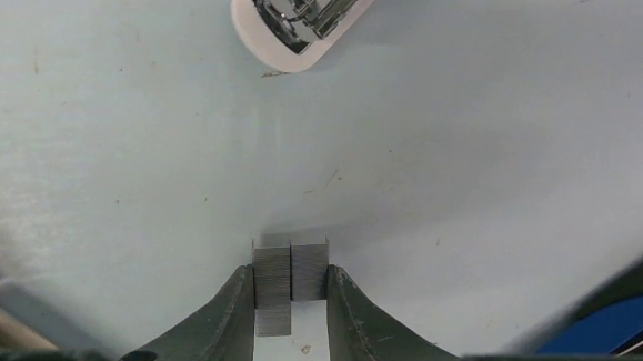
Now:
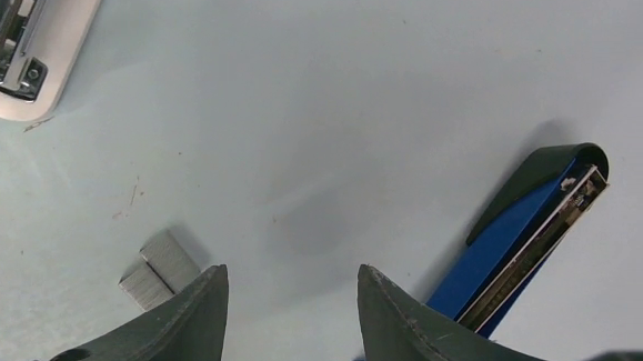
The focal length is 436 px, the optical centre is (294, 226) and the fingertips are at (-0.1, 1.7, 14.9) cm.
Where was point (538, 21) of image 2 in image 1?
out of view
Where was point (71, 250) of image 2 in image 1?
[251, 212]
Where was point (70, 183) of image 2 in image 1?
[280, 145]
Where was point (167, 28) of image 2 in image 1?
[437, 22]
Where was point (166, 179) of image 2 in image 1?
[367, 172]
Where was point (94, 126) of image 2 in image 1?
[329, 95]
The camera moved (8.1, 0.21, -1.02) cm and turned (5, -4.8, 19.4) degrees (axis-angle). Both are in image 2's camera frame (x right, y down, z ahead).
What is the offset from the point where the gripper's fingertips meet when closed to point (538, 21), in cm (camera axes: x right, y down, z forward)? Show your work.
Match in image 1: out of view, so can't triangulate
Depth by eye ≈ 19.4 cm
Right of the camera ≈ 11.0 cm
Down from the camera ≈ -9.2 cm
Offset = (right, down, depth) - fingertips = (11.0, -9.2, 19.4) - (-0.1, 1.7, 14.9) = (11.1, -10.9, 4.5) cm
Between the fingers? no
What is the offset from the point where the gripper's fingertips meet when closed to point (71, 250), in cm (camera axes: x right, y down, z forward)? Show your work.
Match in image 1: (251, 212)
Lens distortion: small
Without the rotation = (251, 212) rotated by (-5, 4.8, -19.4) degrees = (291, 258)
Shift in x = 291 - 71 = 220 px
Pixels from centre = 291 - 294 = -3 px
Depth = (focal length * move right - pixels from centre * move ahead) / shift = (436 * 8.1 - (-3) * (-1.02)) / 220 = (3531.6 - 3.06) / 220 = 3528.54 / 220 = 16.0 cm
Right of the camera = (x - centre x) * depth / focal length = (71 - 294) * 16.0 / 436 = -8.2 cm
Down from the camera = (y - centre y) * depth / focal length = (250 - 226) * 16.0 / 436 = 0.9 cm
Offset = (right, down, depth) - fingertips = (-8.2, 0.9, 16.0) - (-0.1, 1.7, 14.9) = (-8.1, -0.8, 1.1) cm
Between the fingers? no
